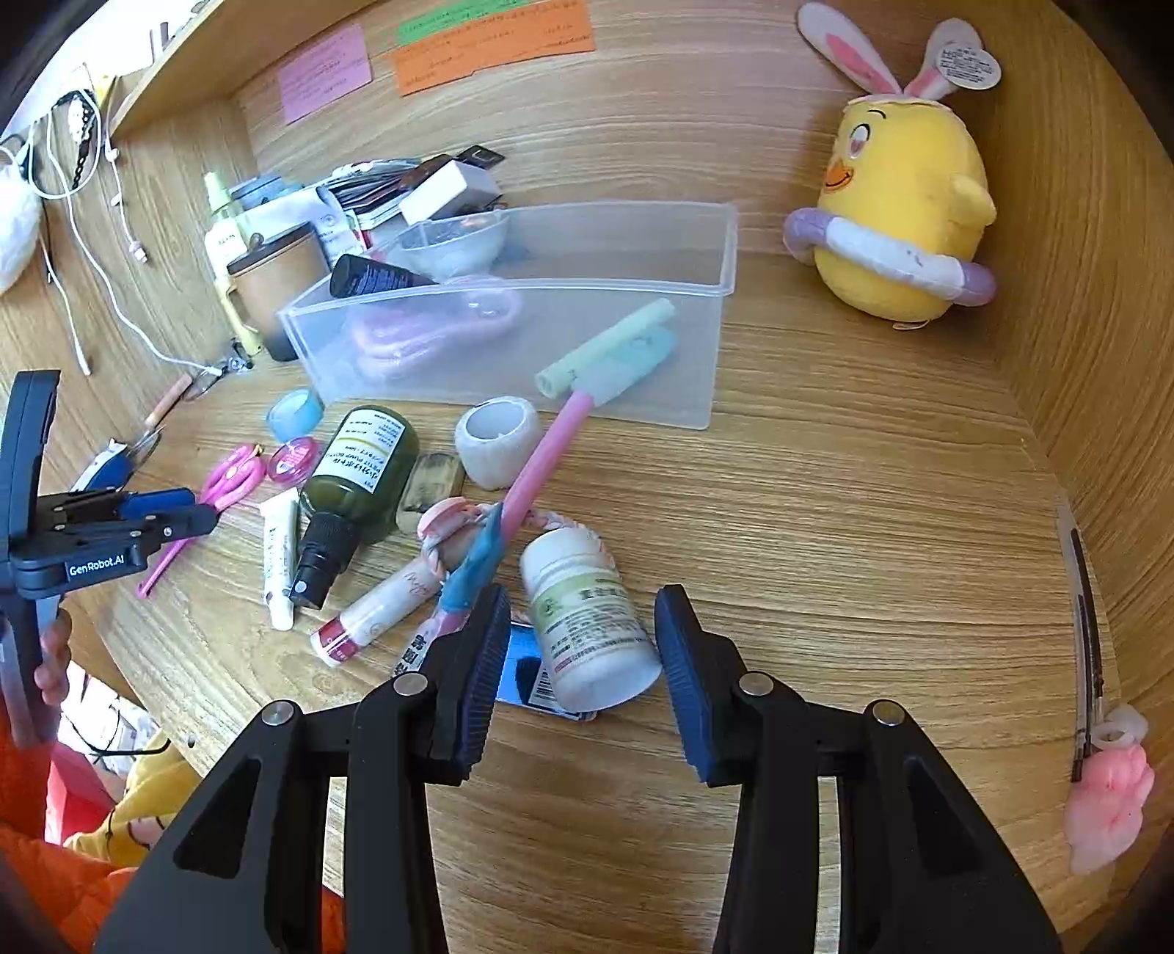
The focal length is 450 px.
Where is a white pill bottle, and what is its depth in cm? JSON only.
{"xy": [601, 657], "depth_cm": 9.5}
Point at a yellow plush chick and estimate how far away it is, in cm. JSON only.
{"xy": [907, 173], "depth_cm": 16.5}
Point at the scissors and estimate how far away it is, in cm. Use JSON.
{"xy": [238, 475], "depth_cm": 23.0}
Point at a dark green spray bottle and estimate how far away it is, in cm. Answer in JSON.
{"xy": [352, 494], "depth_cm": 16.1}
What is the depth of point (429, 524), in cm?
15.2
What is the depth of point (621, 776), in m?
0.11
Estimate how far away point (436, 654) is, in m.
0.09
